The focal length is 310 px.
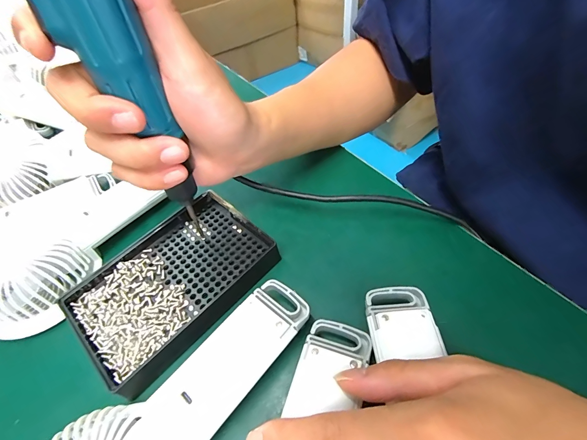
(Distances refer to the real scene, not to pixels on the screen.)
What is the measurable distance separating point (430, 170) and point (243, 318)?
29.2 centimetres

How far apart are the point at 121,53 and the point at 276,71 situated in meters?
1.872

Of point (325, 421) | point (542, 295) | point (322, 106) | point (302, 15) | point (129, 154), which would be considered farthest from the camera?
point (302, 15)

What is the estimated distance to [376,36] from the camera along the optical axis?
297mm

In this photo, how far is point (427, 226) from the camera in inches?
9.86

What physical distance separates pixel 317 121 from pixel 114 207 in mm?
194

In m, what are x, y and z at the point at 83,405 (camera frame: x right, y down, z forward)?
(-0.134, 0.118, 0.196)

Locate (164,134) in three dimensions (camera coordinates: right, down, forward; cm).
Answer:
(-7.3, -4.8, 17.3)

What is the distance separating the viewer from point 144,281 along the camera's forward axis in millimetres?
231

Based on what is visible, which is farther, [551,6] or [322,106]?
[322,106]

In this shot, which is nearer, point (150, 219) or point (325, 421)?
point (325, 421)

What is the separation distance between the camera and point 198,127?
0.177 metres

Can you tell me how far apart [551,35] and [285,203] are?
0.218 meters

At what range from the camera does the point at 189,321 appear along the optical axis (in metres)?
0.210

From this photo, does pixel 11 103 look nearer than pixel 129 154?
No

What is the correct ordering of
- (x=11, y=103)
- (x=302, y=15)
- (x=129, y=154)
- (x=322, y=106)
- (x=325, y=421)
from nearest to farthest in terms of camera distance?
(x=325, y=421), (x=129, y=154), (x=322, y=106), (x=11, y=103), (x=302, y=15)

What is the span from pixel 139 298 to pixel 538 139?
31.9 cm

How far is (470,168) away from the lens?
28.1cm

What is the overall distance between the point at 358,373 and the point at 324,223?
0.131 m

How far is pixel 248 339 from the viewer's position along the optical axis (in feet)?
0.628

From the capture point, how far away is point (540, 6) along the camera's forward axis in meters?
0.195

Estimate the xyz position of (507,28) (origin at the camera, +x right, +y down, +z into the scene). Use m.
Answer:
(0.149, -0.133, 0.214)

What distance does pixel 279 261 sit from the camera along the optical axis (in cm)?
24.9
